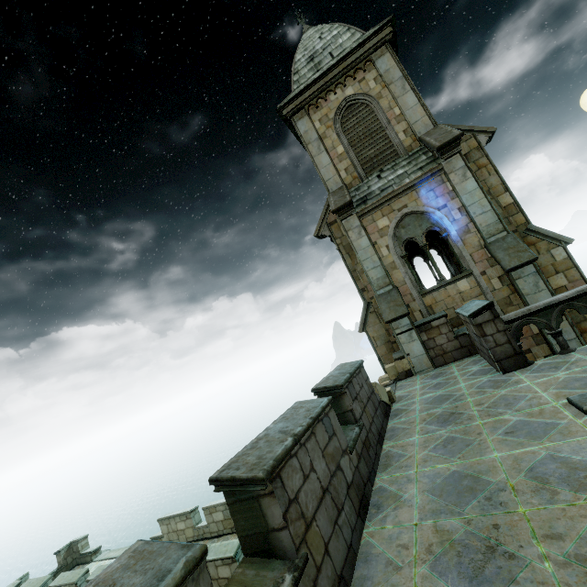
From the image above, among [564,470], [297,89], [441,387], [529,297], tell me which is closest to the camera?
[564,470]

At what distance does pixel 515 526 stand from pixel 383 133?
43.6ft

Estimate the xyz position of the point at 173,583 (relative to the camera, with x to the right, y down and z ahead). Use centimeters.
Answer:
(-71, 173, 175)

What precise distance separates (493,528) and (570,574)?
2.51 feet

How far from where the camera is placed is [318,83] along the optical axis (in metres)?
13.3

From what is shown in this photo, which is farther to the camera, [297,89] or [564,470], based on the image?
[297,89]

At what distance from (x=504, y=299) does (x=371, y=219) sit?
5.51 metres

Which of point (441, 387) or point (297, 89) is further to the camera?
point (297, 89)

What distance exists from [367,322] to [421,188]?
18.7 ft

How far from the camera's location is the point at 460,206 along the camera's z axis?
10.6 m

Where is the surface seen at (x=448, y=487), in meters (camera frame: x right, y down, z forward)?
(2.17, 2.70, 4.09)

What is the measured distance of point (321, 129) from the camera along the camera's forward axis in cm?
1353

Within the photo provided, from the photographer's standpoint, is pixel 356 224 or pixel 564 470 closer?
pixel 564 470

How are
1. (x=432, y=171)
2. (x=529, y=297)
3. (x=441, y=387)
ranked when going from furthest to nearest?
(x=432, y=171), (x=529, y=297), (x=441, y=387)

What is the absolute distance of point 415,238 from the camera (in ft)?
36.9

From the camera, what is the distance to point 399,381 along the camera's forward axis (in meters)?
10.9

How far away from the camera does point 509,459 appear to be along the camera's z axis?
4105mm

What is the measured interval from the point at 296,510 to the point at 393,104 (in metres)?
14.4

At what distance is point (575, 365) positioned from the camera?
19.8 feet

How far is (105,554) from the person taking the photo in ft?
57.6

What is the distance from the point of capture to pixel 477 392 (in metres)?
6.86

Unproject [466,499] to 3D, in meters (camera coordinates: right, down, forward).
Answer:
(2.20, 2.62, 3.73)

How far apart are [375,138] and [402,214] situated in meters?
3.85
